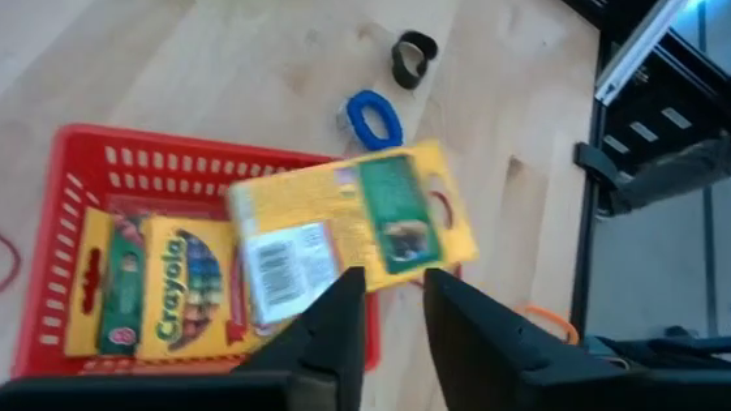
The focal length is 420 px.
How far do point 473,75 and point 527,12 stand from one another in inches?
5.32

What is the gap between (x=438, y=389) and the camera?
0.285m

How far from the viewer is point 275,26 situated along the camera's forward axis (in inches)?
12.34

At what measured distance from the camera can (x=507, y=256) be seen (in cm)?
34.5

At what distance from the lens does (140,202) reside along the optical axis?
8.77 inches

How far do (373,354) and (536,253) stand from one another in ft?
0.684

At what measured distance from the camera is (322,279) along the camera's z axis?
0.209 m

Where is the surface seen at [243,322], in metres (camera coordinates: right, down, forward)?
(-0.063, 0.060, 0.214)

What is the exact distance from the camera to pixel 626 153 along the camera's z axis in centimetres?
65.1

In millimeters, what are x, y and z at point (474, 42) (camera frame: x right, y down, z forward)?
(105, -157, 407)

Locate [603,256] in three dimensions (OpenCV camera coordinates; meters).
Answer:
(0.936, 0.200, 1.662)

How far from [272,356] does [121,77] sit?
0.255 metres

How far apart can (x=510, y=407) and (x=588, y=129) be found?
0.453 metres

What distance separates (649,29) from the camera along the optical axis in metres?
0.449

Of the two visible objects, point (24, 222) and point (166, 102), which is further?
point (166, 102)

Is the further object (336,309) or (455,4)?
(455,4)

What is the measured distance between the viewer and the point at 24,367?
0.152m

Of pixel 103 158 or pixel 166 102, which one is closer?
pixel 103 158

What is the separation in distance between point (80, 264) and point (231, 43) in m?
0.177

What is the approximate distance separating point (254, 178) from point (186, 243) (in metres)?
0.049

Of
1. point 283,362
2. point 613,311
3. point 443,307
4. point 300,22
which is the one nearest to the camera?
point 283,362

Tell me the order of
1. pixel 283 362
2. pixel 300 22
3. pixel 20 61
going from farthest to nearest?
pixel 300 22 > pixel 20 61 > pixel 283 362

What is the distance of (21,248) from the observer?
0.681 ft
